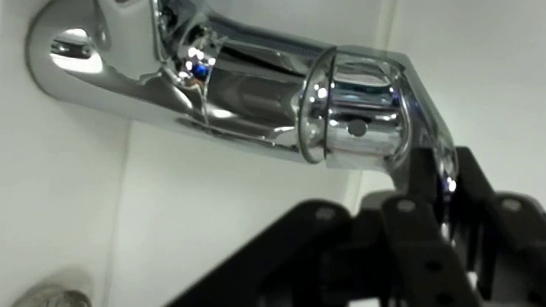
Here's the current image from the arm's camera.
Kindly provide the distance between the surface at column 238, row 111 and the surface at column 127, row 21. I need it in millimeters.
Looks like 57 millimeters.

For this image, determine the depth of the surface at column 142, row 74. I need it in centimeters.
I'd say 25.1 centimeters.

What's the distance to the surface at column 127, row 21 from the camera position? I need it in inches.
Looks like 8.8 inches.

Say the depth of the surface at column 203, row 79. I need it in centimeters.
It's about 24.0 centimeters away.

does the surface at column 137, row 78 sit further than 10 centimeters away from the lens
yep

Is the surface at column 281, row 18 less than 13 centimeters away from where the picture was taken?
nope

